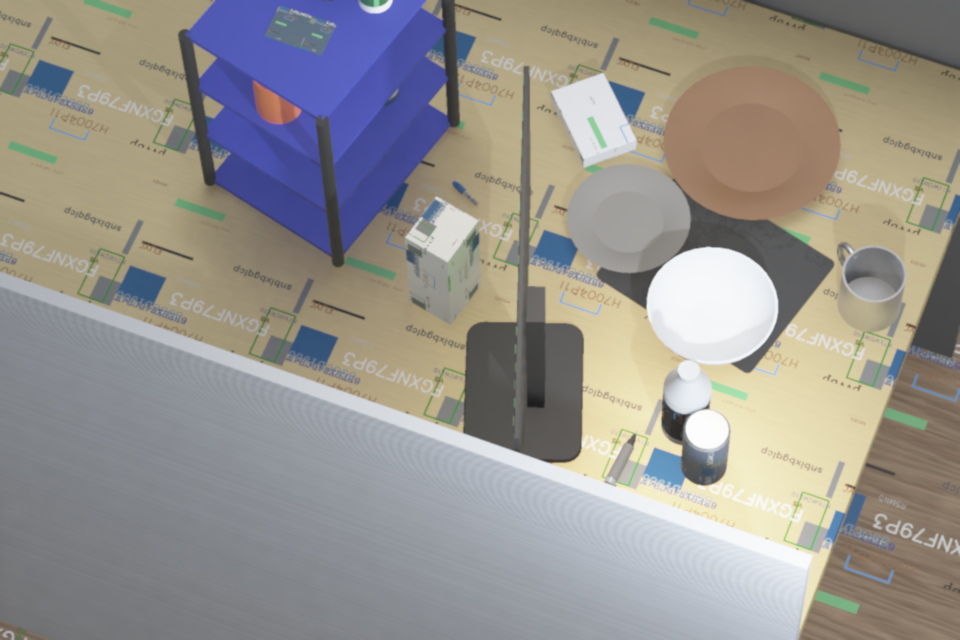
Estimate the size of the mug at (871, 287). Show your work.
Actual span ≈ 12.3 cm
Edge pixels: (871, 246), (871, 331)
Apparent span = 331 - 246 = 85 px
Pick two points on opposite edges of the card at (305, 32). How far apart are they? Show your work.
Actual span ≈ 8.3 cm
Edge pixels: (272, 21), (328, 40)
Apparent span = √((328 - 272)² + (40 - 21)²) = 59 px
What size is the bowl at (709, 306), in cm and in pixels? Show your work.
Actual span ≈ 18.7 cm
Edge pixels: (647, 306), (777, 306)
Apparent span = 777 - 647 = 130 px
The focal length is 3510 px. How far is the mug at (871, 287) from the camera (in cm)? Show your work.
Distance from the camera = focal length × actual span / apparent span = 3510 × 12.3 / 85 = 507.9 cm
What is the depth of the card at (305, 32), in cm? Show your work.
Distance from the camera = focal length × actual span / apparent span = 3510 × 8.3 / 59 = 493.8 cm
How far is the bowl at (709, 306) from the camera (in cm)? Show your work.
Distance from the camera = focal length × actual span / apparent span = 3510 × 18.7 / 130 = 504.9 cm
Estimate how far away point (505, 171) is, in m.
5.205
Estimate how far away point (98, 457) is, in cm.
506.6
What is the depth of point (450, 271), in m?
4.952
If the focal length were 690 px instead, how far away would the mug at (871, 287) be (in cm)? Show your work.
Distance from the camera = focal length × actual span / apparent span = 690 × 12.3 / 85 = 99.8 cm
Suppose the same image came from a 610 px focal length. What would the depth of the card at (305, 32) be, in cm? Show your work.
Distance from the camera = focal length × actual span / apparent span = 610 × 8.3 / 59 = 85.8 cm
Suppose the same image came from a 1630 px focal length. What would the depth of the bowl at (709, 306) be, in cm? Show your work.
Distance from the camera = focal length × actual span / apparent span = 1630 × 18.7 / 130 = 234.5 cm
